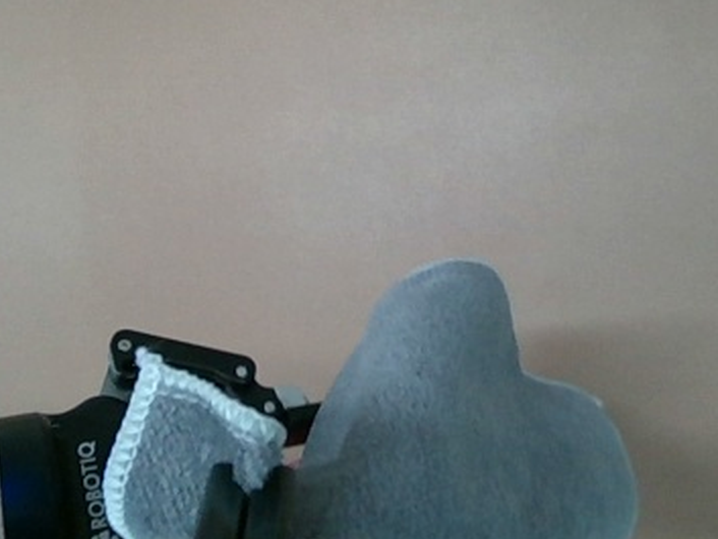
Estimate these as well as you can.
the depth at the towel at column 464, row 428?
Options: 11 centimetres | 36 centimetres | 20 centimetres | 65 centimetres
20 centimetres
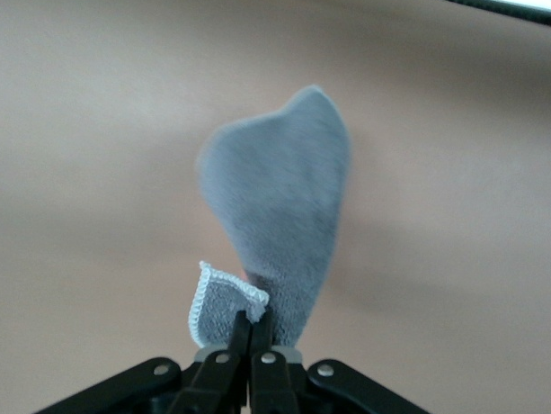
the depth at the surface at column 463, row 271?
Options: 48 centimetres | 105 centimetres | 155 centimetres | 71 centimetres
48 centimetres
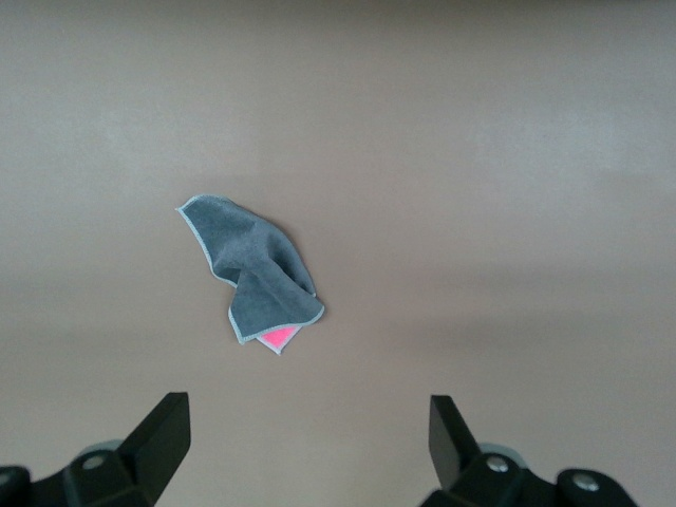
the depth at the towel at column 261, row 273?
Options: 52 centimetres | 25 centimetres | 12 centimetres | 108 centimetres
52 centimetres
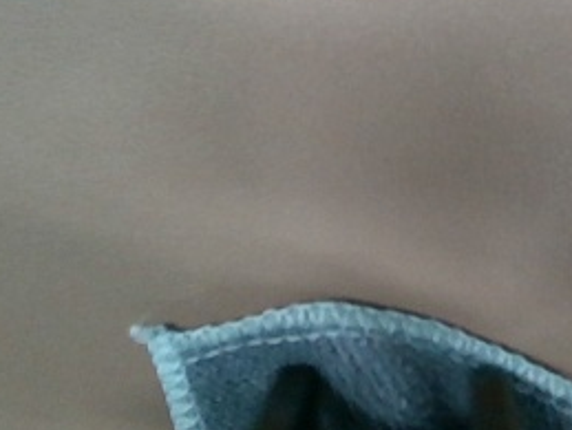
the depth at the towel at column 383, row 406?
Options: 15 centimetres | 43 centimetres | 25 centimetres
15 centimetres
